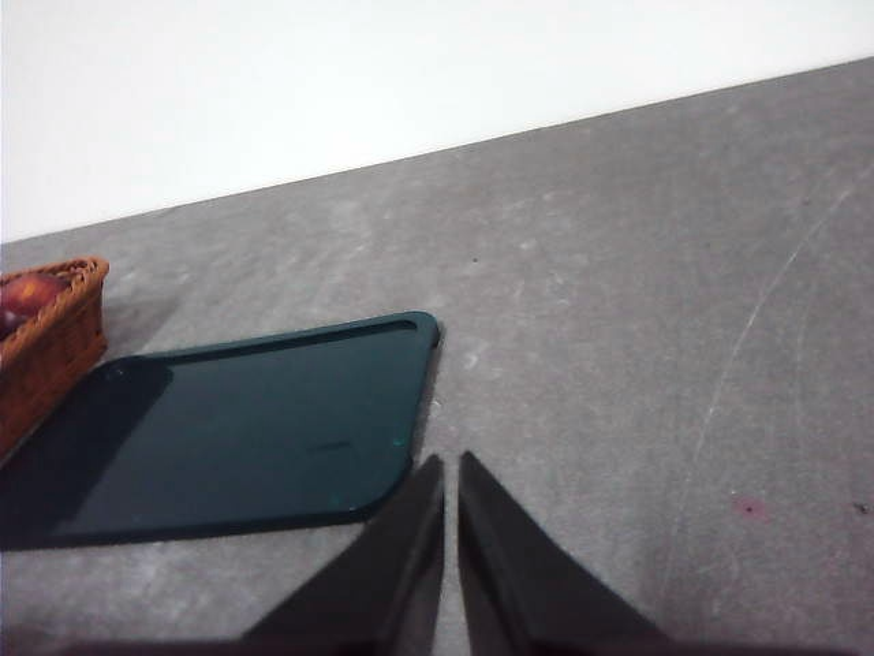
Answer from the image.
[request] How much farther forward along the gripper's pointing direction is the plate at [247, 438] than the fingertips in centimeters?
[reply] 19.5 centimetres
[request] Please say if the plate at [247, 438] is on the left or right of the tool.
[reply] left
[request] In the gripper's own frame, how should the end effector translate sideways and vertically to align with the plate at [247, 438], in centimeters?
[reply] left: 11.3 centimetres, down: 11.1 centimetres
